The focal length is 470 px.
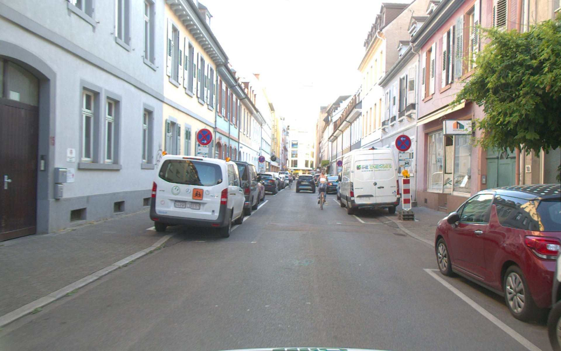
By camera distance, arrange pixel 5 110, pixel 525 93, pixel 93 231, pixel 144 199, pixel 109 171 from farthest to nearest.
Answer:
pixel 144 199 > pixel 109 171 > pixel 93 231 > pixel 5 110 > pixel 525 93

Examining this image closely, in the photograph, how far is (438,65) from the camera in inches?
837

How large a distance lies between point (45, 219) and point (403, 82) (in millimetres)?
23449

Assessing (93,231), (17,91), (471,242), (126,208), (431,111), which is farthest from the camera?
(431,111)

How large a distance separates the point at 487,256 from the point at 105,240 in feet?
25.4

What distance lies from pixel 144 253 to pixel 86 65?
5.39 metres

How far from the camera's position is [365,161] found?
60.7 feet

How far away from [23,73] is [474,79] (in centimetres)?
961

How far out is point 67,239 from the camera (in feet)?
33.3

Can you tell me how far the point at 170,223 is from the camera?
1096 cm

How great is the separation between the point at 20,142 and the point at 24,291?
4.43m

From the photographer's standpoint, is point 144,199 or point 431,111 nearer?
point 144,199

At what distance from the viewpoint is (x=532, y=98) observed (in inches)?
330

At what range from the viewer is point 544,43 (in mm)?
8284

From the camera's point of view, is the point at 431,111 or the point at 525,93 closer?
the point at 525,93

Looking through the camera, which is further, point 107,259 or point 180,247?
point 180,247

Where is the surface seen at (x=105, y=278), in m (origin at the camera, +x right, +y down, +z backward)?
(-2.74, 1.54, -7.18)

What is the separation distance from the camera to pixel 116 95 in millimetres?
13869

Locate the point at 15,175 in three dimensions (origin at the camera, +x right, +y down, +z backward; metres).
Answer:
(-5.43, 0.05, -9.49)

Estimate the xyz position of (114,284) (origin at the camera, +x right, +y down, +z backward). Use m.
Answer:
(-2.47, 1.53, -6.81)

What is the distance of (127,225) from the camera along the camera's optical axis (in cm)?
1261

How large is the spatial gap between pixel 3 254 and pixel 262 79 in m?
61.8

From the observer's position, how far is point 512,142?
975cm
